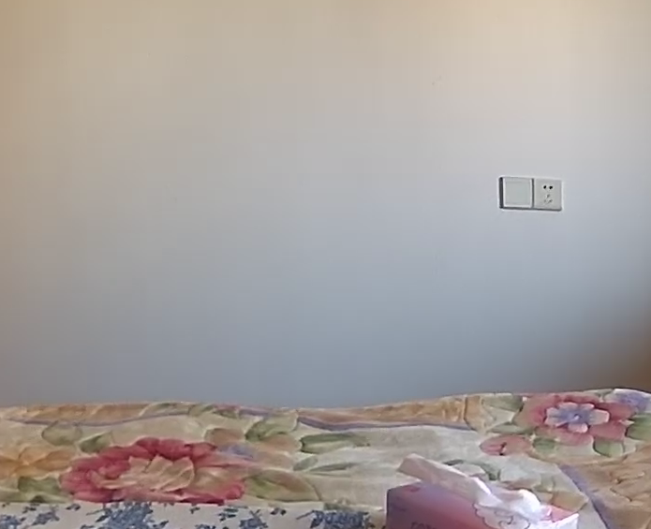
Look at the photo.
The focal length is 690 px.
Checking the spot at pixel column 516, row 378 against the spot at pixel column 312, row 495, the one with less depth is the spot at pixel column 312, row 495.
In camera coordinates, the spot at pixel column 355, row 227 has a depth of 1.84 meters.
Of the spot at pixel column 88, row 311 and the spot at pixel column 634, row 407, the one sitting further away is the spot at pixel column 88, row 311.
From the viewpoint of this photo, the spot at pixel column 384, row 154 is 1.83 meters away.
